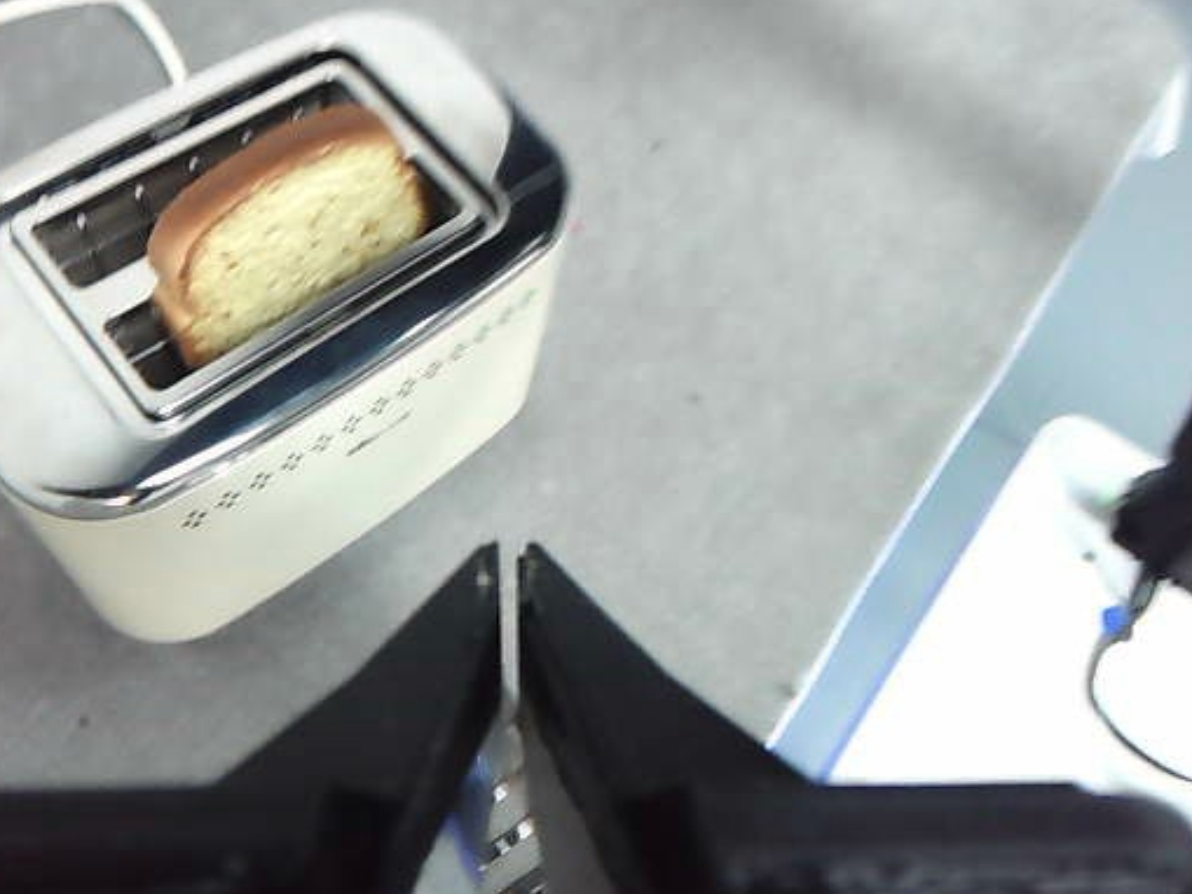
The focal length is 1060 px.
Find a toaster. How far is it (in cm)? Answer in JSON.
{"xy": [181, 490], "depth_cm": 35.9}
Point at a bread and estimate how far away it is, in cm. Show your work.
Location: (317, 200)
Edge pixels: (154, 298), (399, 150)
Span in pixels = √((399 − 154)² + (298 − 150)²) = 286 px
True span ≈ 9.9 cm
Depth = focal length × true span / span in pixels = 1060 × 9.9 / 286 = 36.7 cm
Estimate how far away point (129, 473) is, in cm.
35.2
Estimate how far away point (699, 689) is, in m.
0.521
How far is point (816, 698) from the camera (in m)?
0.531
